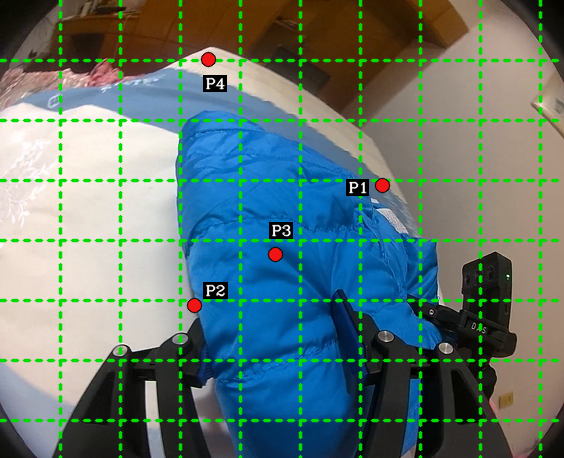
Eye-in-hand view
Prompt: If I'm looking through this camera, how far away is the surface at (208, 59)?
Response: Approx. 0.479 meters.

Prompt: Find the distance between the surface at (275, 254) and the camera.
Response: Approx. 0.100 meters.

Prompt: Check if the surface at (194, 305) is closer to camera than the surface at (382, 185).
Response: Yes.

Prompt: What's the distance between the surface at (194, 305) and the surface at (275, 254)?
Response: Approx. 0.121 meters.

